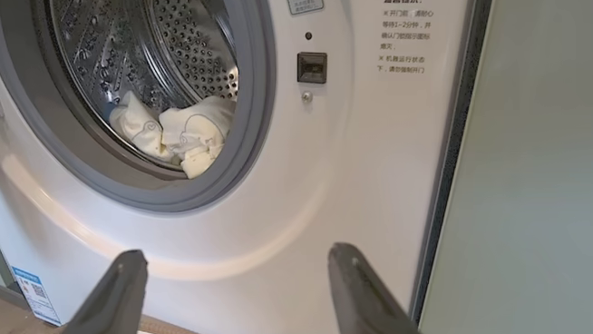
Let me know the depth of pixel [468, 170].
Answer:
31.3 cm.
Estimate how far from the lens pixel [17, 218] is.
Answer:
55.9 cm.
So how far away from us is pixel [162, 325] in this picture?
Answer:
53.8 cm.
